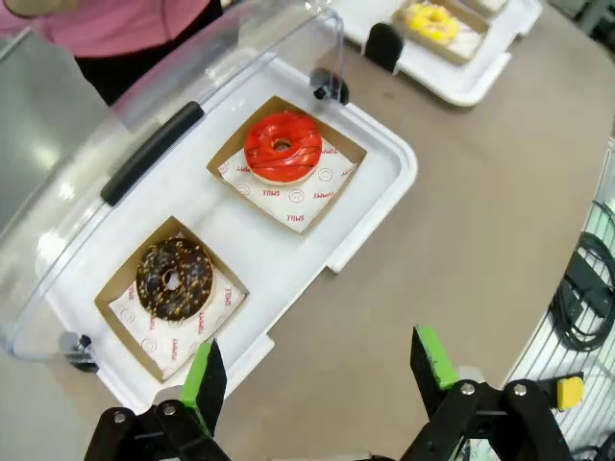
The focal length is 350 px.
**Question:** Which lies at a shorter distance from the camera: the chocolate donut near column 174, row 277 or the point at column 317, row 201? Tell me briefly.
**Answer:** That would be the chocolate donut near column 174, row 277.

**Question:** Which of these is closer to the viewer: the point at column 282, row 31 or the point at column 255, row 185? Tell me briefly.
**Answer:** That's the point at column 282, row 31.

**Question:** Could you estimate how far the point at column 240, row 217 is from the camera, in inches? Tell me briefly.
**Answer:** Somewhere near 15.8 inches.

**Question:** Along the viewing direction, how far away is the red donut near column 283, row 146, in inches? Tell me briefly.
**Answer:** The red donut near column 283, row 146 sits about 16.4 inches away.

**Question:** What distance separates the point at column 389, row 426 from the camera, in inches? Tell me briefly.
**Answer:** Roughly 13.7 inches from the viewpoint.

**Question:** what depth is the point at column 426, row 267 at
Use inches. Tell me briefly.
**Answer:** Close to 15.6 inches.

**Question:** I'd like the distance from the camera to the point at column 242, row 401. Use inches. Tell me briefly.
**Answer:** Around 13.9 inches.

